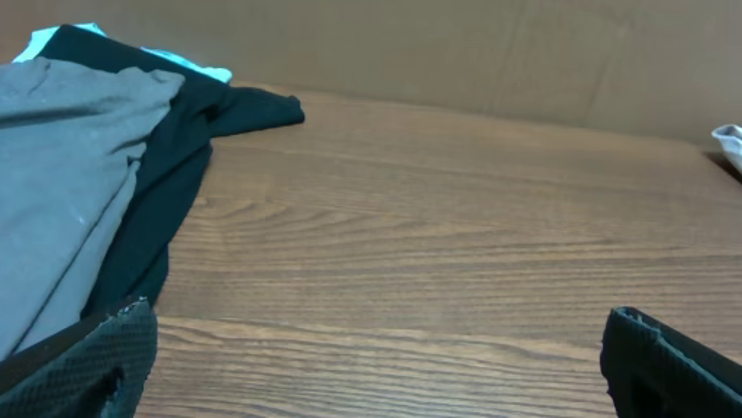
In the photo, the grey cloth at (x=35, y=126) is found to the left of the gripper.
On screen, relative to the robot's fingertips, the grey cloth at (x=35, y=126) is higher.
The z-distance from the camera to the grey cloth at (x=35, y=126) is 0.367m.
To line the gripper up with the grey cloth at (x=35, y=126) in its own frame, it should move 0.274m to the left and 0.067m down.
